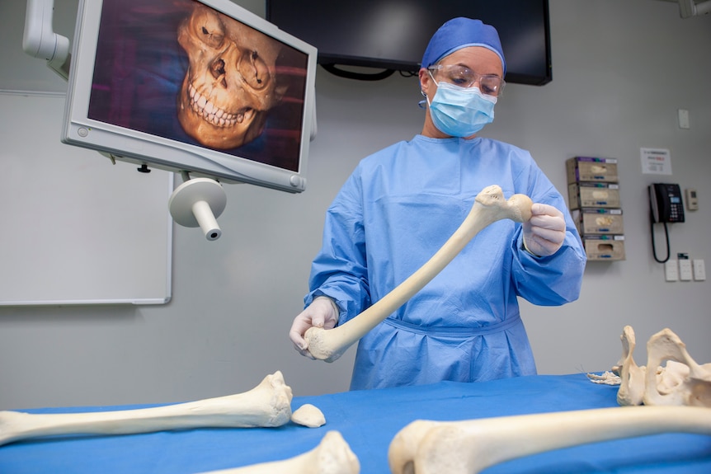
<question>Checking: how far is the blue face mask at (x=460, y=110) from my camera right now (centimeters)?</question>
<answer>approx. 127.6 cm</answer>
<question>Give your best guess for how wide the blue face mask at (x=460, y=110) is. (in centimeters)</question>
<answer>approx. 15.5 cm</answer>
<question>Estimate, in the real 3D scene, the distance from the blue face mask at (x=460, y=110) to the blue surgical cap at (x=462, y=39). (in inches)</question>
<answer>approx. 6.6 in</answer>
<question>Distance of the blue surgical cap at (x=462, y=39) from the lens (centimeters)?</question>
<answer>approx. 127.6 cm</answer>
